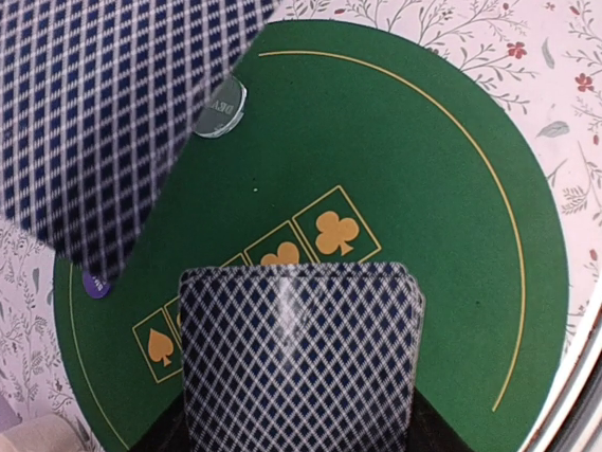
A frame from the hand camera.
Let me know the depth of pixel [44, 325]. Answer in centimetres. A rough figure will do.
approx. 34 centimetres
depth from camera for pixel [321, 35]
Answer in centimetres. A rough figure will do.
approx. 28 centimetres
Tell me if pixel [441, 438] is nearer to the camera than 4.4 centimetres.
no
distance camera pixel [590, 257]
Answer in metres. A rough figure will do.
approx. 0.20 metres
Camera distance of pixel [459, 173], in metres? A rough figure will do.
approx. 0.23 metres
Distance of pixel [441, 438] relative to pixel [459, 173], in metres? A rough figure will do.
approx. 0.21 metres
